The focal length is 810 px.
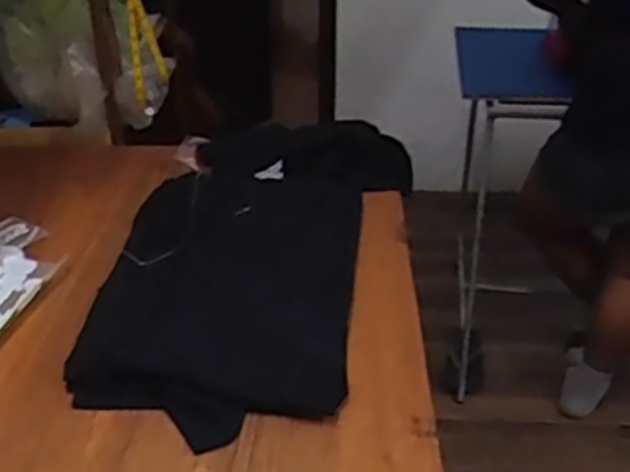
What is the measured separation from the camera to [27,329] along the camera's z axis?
3.822ft

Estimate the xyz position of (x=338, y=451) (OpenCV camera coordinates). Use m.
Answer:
(0.030, 0.273, 1.017)

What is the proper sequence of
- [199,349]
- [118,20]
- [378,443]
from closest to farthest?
1. [378,443]
2. [199,349]
3. [118,20]

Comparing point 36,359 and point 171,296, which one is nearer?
point 36,359

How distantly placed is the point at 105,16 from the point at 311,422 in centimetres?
93.0

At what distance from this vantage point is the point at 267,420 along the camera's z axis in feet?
3.395

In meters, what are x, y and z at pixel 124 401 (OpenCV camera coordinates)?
(-0.253, 0.219, 1.047)

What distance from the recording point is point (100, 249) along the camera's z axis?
1347 mm

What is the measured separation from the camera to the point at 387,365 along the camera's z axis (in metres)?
1.130

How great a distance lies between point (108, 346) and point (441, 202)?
1829 mm

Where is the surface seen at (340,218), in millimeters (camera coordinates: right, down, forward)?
(44, -32, 1483)

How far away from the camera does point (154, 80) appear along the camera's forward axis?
1.605m

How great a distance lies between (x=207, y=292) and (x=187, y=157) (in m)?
0.373

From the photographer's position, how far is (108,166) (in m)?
1.621

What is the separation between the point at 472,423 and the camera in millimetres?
2094

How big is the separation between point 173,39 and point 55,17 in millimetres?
591

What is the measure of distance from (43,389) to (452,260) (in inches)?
64.98

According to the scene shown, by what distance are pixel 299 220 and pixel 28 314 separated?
49.6cm

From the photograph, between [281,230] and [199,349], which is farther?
[281,230]

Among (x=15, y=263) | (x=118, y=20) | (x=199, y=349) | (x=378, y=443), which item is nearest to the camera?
(x=378, y=443)

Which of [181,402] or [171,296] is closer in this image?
[181,402]

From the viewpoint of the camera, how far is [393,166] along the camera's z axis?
1629mm

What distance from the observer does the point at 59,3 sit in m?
1.704
